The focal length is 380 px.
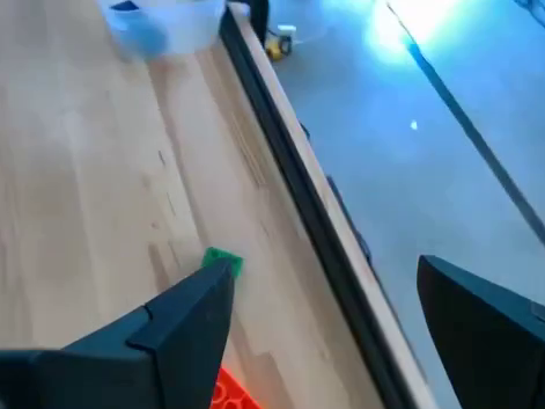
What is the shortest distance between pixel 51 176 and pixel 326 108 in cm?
146.6

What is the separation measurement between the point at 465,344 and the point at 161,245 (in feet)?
0.94

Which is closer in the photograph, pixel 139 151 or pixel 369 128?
pixel 139 151

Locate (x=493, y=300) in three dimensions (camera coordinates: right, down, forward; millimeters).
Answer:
(45, 19, 73)

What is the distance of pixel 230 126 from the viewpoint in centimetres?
40.2

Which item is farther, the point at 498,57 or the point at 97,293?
the point at 498,57

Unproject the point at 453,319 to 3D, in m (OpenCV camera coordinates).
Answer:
(0.041, 0.026, 0.083)

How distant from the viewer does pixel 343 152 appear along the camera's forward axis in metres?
1.58

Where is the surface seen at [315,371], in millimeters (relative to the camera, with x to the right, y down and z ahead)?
(35, 135, 301)

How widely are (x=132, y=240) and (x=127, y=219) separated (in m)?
0.02

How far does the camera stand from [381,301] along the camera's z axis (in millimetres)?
336

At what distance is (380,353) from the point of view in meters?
0.31

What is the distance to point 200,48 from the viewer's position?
0.45m

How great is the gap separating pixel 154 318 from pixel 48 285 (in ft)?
0.91

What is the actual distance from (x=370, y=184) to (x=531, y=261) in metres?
0.75

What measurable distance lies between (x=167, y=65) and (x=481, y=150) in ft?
5.76

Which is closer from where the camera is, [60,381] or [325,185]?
[60,381]

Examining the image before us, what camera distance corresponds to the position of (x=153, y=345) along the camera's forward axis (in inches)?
2.43

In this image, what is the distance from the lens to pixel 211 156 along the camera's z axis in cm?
37.9

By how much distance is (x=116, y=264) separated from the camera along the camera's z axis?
1.034 feet

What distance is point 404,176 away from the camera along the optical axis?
1583 millimetres

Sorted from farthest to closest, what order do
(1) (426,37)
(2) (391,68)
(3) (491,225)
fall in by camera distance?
(1) (426,37) > (2) (391,68) > (3) (491,225)

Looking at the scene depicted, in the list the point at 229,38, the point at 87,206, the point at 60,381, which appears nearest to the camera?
the point at 60,381
